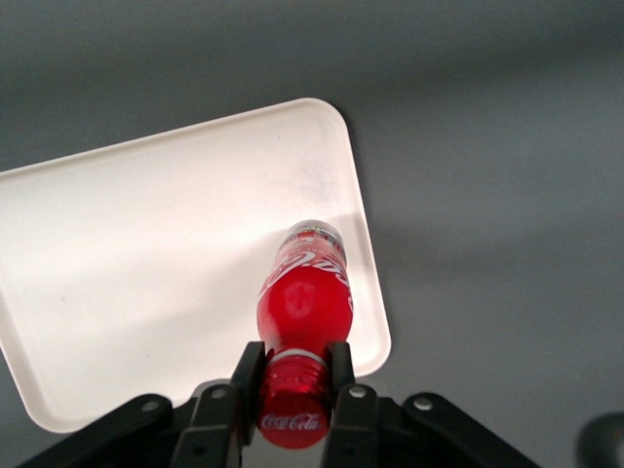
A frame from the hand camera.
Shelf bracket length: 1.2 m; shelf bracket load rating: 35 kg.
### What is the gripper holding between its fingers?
The gripper is holding a red Coca-Cola bottle.

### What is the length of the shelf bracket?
1.2 m

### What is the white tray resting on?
The white tray is resting on a plain grey surface.

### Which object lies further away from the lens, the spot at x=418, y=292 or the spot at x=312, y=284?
The spot at x=418, y=292, I'd say.

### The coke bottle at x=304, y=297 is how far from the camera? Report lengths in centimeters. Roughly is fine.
Roughly 17 centimetres.

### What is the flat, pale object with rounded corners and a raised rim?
It is a white tray.

